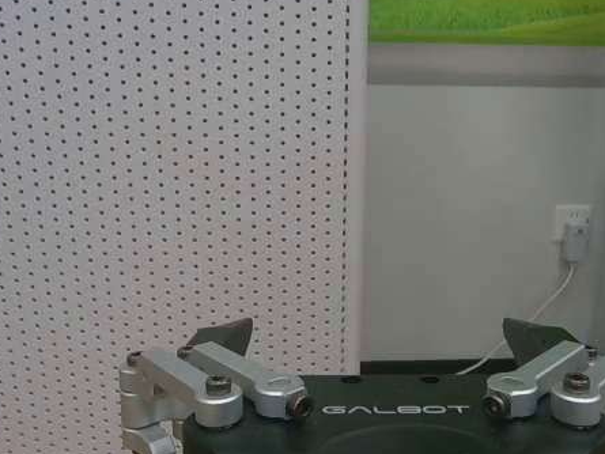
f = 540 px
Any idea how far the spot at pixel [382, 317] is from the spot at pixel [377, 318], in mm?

13 mm

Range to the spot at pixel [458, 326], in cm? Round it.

122 cm

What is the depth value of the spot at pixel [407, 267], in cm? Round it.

118 cm

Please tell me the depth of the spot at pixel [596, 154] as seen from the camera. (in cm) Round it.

110 cm

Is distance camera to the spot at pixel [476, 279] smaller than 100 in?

yes

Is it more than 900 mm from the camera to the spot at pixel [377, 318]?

yes

